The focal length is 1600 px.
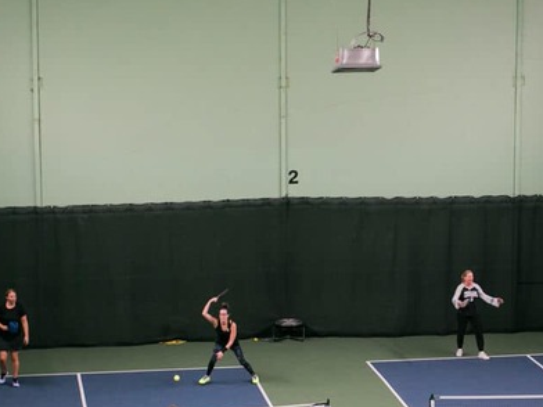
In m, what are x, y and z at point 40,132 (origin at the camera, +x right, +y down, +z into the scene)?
(-3.62, -1.11, 25.79)

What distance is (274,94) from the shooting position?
2611cm

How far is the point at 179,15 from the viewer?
25841 mm

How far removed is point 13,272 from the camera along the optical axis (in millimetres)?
25935

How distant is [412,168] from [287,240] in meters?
2.40

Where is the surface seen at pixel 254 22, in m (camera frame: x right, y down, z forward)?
(-0.27, -2.89, 25.96)

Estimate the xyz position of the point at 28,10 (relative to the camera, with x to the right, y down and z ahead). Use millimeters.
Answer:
(-3756, -2988, 25520)

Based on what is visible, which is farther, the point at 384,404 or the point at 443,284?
the point at 443,284

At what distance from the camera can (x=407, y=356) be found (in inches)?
998

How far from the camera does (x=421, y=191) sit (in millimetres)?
26739

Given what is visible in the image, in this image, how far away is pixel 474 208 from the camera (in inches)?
1051

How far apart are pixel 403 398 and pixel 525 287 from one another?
5087 millimetres

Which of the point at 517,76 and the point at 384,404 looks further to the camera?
the point at 517,76

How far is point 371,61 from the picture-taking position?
19.2 meters

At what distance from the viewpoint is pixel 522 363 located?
24.8 meters

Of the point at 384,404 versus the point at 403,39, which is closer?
the point at 384,404

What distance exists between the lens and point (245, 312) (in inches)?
1044

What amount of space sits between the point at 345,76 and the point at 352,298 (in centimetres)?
368

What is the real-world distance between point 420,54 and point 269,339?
5.31 meters

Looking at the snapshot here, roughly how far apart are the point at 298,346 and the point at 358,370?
1825 mm

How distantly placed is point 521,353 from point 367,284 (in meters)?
2.92
